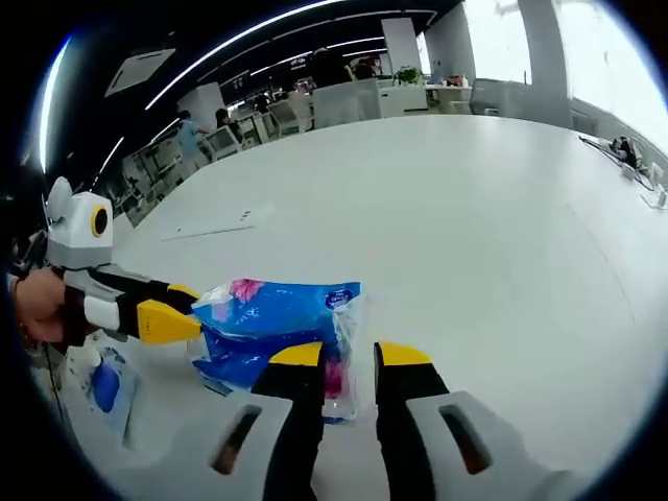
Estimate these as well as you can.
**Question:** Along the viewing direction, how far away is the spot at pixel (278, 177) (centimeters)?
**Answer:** 42.0 centimeters

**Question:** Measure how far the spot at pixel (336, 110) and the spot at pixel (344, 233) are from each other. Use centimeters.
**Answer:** 130.4 centimeters

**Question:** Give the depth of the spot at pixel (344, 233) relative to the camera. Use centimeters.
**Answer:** 23.6 centimeters

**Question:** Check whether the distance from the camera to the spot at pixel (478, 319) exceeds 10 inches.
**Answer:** No

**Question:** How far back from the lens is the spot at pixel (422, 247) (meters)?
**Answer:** 0.195 meters

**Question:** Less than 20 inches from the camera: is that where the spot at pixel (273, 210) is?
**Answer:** Yes

